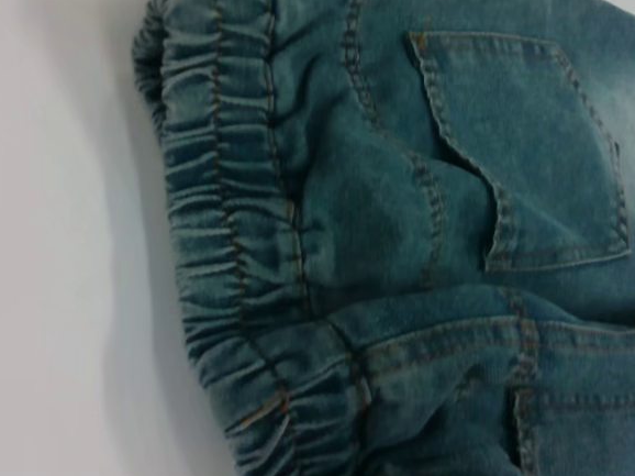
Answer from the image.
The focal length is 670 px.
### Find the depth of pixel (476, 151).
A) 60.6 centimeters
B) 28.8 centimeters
B

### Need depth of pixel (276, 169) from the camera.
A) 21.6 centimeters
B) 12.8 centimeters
A

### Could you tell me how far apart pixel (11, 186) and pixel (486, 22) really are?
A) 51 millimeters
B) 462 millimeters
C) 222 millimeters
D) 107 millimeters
C

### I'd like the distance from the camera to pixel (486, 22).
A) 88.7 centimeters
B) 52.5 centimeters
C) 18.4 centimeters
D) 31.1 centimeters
D

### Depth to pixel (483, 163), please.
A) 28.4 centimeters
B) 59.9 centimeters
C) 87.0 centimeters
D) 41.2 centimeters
A

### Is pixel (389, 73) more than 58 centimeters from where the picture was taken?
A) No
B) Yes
A

